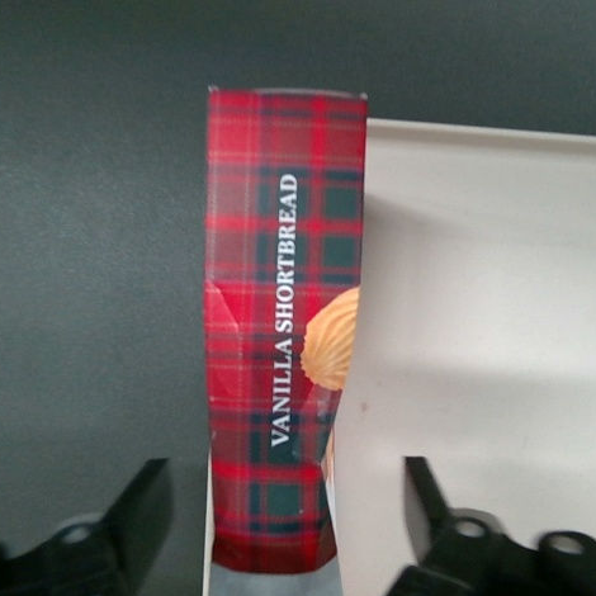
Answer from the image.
How far away is the tray located at column 543, row 318 from the hand's fingertips?
Answer:
About 5.7 in
fingers -> the red cookie box located at column 272, row 254: lateral, vertical, depth?
Answer:
0.0 in to the left / 2.8 in up / 1.0 in back
